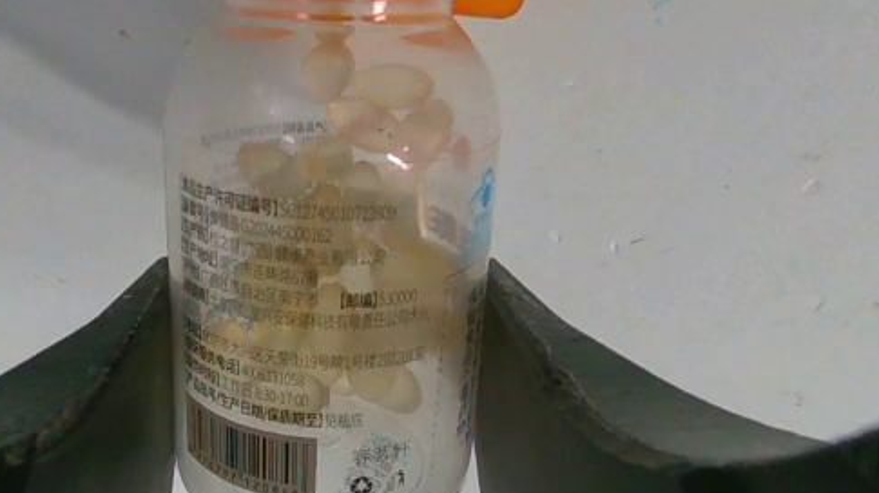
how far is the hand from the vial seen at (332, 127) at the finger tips 58 millimetres
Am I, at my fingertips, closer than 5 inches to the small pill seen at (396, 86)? yes
